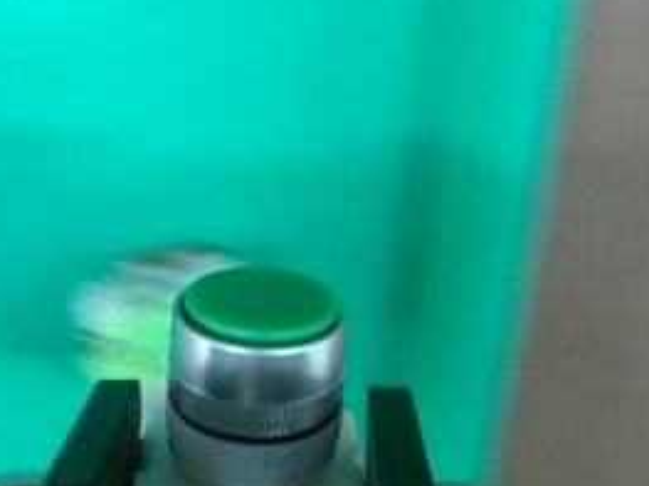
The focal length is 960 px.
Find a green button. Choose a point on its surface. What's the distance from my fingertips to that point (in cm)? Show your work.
Where the fingertips would meet: pixel (251, 475), depth ≈ 16.4 cm
Green button: pixel (250, 307), depth ≈ 14.4 cm
Forward = object depth - fingertip depth = 14.4 - 16.4 = -2.0 cm
Right of the fingertips ≈ 0.1 cm
Down from the fingertips ≈ -3.3 cm
Distance = sqrt(forward^2 + right^2 + down^2) = sqrt((-2.0)^2 + 0.1^2 + (-3.3)^2) = 3.9 cm
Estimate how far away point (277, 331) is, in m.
0.138
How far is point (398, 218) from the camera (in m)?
0.250
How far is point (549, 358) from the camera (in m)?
0.270
